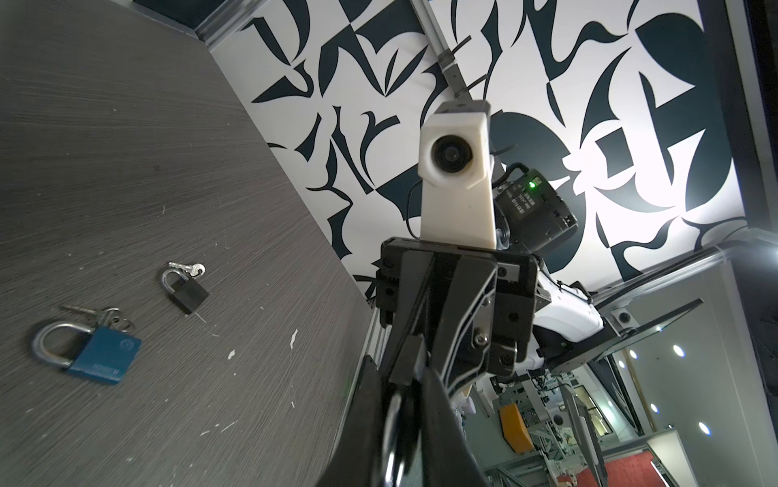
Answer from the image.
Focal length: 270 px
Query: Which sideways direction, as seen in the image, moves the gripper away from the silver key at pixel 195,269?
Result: right
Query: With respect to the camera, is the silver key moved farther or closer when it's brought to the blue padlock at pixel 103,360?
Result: closer
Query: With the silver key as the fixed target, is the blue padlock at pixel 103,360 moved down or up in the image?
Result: up
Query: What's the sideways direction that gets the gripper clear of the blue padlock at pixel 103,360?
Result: right
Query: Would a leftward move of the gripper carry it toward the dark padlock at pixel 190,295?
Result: yes
